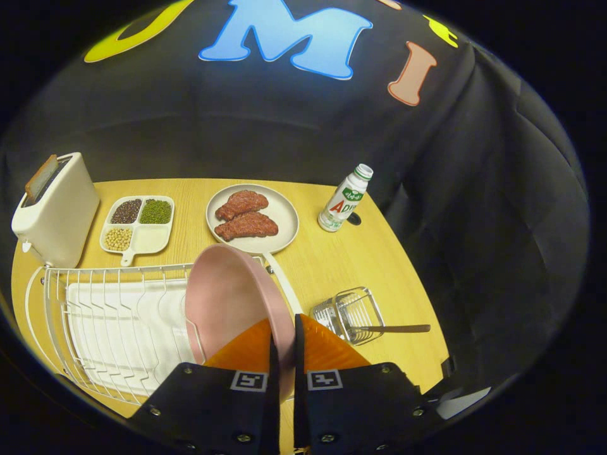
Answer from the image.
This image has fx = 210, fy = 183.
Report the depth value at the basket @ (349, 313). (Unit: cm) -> about 37.0 cm
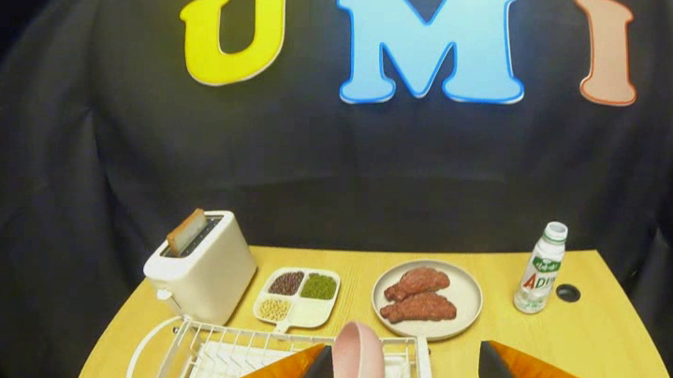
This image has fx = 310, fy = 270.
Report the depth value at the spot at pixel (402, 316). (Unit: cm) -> about 46.9 cm
